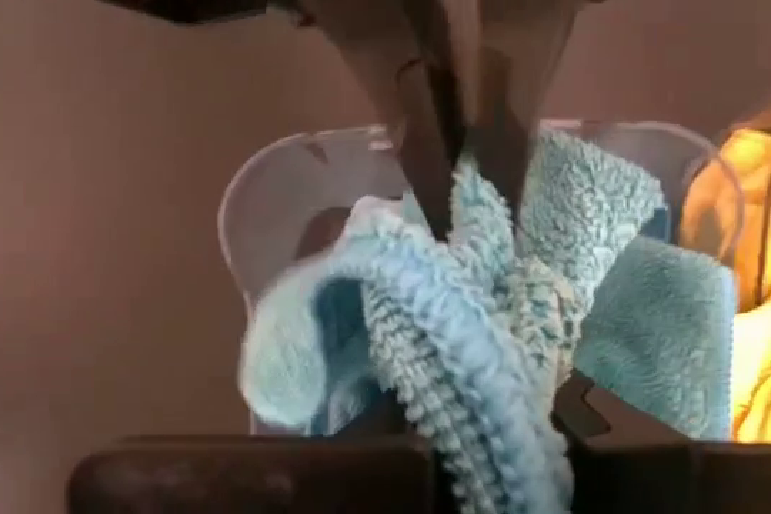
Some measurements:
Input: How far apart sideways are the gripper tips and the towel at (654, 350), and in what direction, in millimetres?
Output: right by 55 millimetres
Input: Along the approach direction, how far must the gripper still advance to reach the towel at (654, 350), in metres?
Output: 0.025 metres
